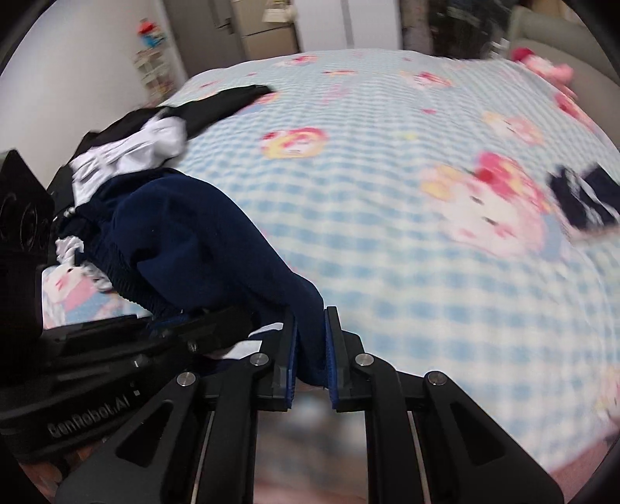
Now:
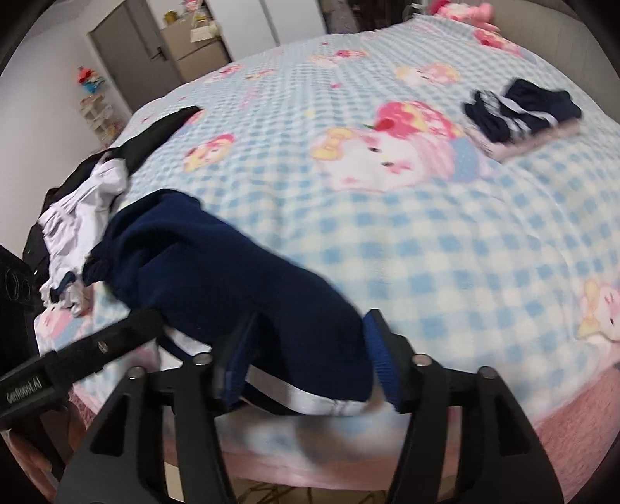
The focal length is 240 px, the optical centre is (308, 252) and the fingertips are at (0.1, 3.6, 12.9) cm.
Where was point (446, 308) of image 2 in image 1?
[533, 377]
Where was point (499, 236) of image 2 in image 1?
[570, 320]
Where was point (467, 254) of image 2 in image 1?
[550, 332]
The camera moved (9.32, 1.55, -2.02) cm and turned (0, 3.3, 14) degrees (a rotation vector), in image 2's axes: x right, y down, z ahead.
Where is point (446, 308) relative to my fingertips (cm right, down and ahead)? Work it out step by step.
Same point in image 1: (533, 377)
Lens distortion: too large to triangulate
Depth by eye ≈ 13.1 cm
Right of the camera ≈ 8.8 cm
Down from the camera ≈ 3.5 cm
Offset = (right, down, depth) - fingertips = (8.8, 3.5, 13.1) - (0.1, 3.6, 12.9) = (8.7, -0.1, 0.2) cm
Between the fingers? no
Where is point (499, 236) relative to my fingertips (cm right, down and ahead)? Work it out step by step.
Same point in image 1: (570, 320)
Lens distortion: too large to triangulate
Depth by eye ≈ 14.5 cm
Right of the camera ≈ 15.1 cm
Down from the camera ≈ -1.3 cm
Offset = (right, down, depth) - fingertips = (15.1, -1.3, 14.5) - (0.1, 3.6, 12.9) = (15.0, -4.9, 1.6) cm
Between the fingers? no
